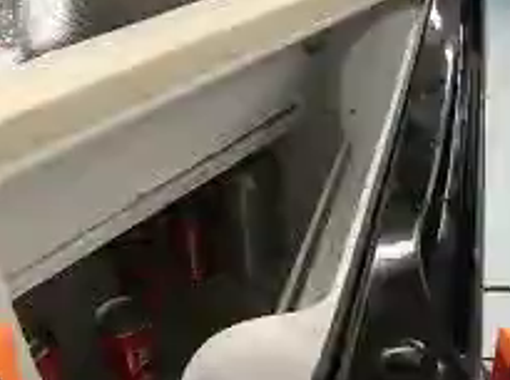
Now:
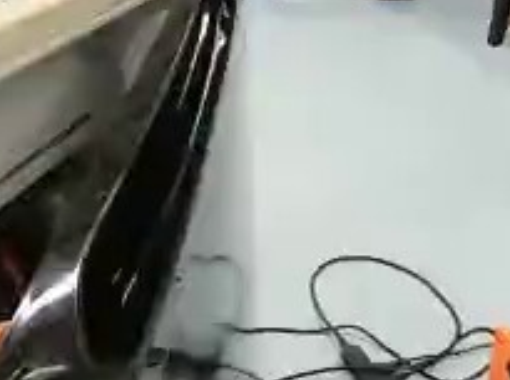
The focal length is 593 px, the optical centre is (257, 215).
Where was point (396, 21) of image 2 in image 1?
out of view
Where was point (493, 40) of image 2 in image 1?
out of view
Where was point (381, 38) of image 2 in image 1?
out of view
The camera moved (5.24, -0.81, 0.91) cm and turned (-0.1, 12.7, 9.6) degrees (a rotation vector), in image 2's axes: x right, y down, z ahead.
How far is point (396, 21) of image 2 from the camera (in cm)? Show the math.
Match in image 1: out of view, so can't triangulate
Depth by eye ≈ 266.1 cm
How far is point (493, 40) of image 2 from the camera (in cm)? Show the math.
Match in image 1: out of view, so can't triangulate
Depth by eye ≈ 240.5 cm
